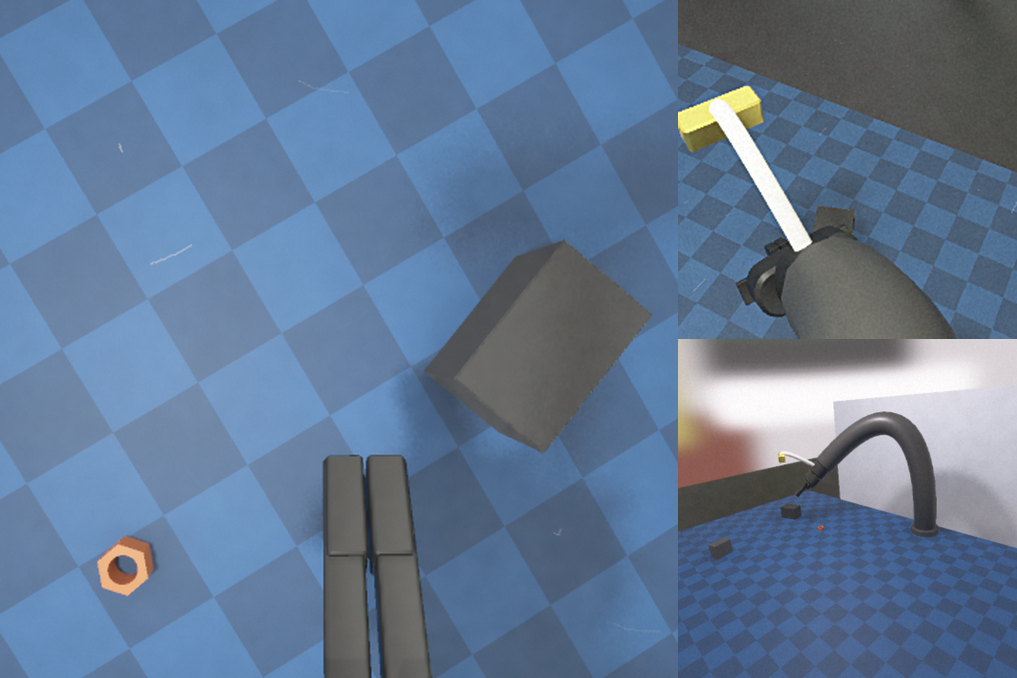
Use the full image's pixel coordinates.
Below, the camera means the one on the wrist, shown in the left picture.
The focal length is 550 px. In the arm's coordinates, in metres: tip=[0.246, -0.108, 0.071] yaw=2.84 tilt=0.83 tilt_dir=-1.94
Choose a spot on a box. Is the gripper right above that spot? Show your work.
Box: at (538, 344)
Where the gripper would land, going straight down: (329, 407)
Offset right in the picture ≈ 0.076 m
Offset up in the picture ≈ 0.028 m
Picture right, in the arm's axes = (cos(yaw), sin(yaw)) = (cos(2.84), sin(2.84)) = (-0.955, 0.297)
Picture up, in the arm's axes = (-sin(yaw), cos(yaw)) = (-0.297, -0.955)
Move = offset right * picture right + offset up * picture up = 0.076 * (-0.955, 0.297) + 0.028 * (-0.297, -0.955) = (-0.081, -0.004) m
Goal = tip + move = (0.246, -0.108) + (-0.081, -0.004) = (0.165, -0.112) m
Distance to move = sqrt((-0.081)^2 + (-0.004)^2) = 0.081 m
Lined up (within 0.02 m)? 0.081 >= 0.02, so no
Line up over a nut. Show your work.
Nut: at (119, 578)
Where the gripper would land, going straight down: (329, 407)
Offset right in the picture ≈ -0.092 m
Offset up in the picture ≈ -0.071 m
Picture right, in the arm's axes = (cos(yaw), sin(yaw)) = (cos(2.84), sin(2.84)) = (-0.955, 0.297)
Picture up, in the arm's axes = (-sin(yaw), cos(yaw)) = (-0.297, -0.955)
Move = offset right * picture right + offset up * picture up = -0.092 * (-0.955, 0.297) + (-0.071) * (-0.297, -0.955) = (0.109, 0.040) m
Goal = tip + move = (0.246, -0.108) + (0.109, 0.040) = (0.355, -0.068) m
Distance to move = sqrt(0.109^2 + 0.040^2) = 0.116 m
Lined up to begin with (within 0.02 m)? 0.116 >= 0.02, so no
